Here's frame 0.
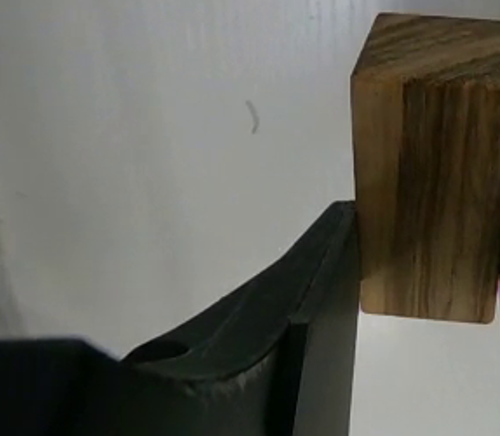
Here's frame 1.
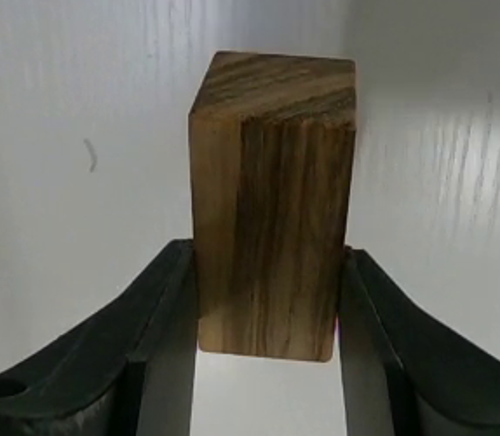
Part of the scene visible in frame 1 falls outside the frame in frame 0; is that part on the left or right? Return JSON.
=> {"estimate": "right"}
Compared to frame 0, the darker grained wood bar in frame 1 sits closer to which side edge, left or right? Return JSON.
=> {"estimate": "left"}
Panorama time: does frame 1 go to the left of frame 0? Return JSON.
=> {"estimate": "no"}
